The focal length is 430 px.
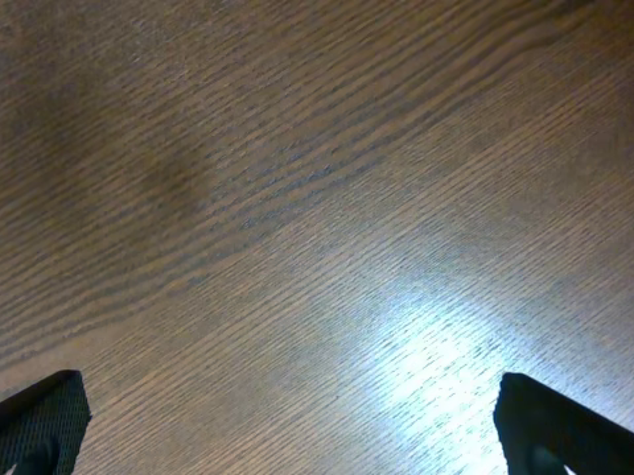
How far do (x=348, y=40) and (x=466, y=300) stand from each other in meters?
0.130

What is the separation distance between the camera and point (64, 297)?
6.44 inches

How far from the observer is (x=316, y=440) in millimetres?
196

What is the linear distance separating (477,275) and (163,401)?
15.3cm

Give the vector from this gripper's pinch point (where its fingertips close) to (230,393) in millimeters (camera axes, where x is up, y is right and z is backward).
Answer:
(-34, -31, -89)

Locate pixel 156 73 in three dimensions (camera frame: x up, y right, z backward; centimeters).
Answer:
(6.5, -6.4, -16.5)

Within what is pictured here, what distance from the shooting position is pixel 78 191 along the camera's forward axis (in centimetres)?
16.1

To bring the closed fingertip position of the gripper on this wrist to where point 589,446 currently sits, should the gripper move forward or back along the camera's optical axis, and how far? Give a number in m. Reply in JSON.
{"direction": "back", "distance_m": 0.025}

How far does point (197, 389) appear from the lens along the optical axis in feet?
0.591

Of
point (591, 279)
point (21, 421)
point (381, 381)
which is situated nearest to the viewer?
point (21, 421)

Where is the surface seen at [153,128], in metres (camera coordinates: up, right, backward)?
(0.044, -0.065, -0.166)

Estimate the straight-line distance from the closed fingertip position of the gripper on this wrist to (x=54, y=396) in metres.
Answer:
0.047

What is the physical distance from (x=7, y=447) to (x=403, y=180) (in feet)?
0.550

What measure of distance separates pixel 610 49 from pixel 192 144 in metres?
0.204

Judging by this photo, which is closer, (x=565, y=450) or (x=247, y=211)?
(x=565, y=450)

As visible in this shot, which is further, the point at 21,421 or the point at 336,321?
the point at 336,321

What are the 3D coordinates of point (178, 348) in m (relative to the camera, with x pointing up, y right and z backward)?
(-0.047, -0.058, -0.177)

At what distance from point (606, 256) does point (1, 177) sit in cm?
27.8

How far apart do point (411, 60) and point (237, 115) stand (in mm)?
81

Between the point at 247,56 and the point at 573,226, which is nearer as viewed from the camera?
the point at 247,56

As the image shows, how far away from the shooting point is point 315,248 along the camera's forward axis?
0.188 metres

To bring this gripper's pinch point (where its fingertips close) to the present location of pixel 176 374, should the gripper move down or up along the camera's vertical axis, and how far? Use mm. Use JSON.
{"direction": "down", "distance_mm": 23}

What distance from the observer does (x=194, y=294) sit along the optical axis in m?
0.177

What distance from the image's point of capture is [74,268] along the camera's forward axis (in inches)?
6.44

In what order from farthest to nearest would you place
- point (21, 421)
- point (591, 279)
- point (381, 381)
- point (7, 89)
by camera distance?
point (591, 279) → point (381, 381) → point (7, 89) → point (21, 421)

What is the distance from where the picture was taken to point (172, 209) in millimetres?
171

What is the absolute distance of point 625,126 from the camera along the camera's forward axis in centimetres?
22.1
